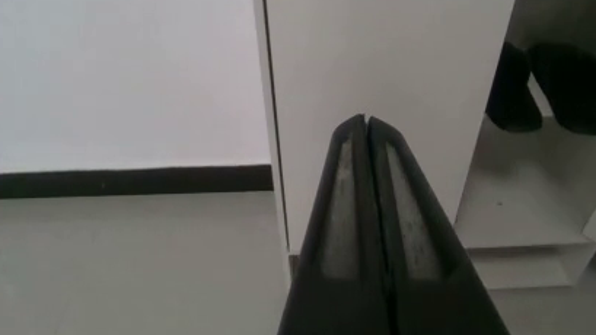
[request] Please verify whether the lens is less than 110 centimetres from the surface at (464, 2). Yes or no?
[reply] Yes.
[request] which is nearer, the surface at (32, 257) or the surface at (494, 118)
[reply] The surface at (494, 118).
[request] Which has the larger depth value, the surface at (12, 140) or the surface at (516, 99)?
[reply] The surface at (12, 140).
[request] Find the depth of the surface at (210, 232).
[reply] 108 centimetres.
[request] For the log: distance between the surface at (464, 2) and the surface at (494, 118)?
[reply] 25 centimetres.
[request] Find the real distance, not the image one, between the surface at (112, 159) and the surface at (12, 140).
[reply] 21 centimetres.
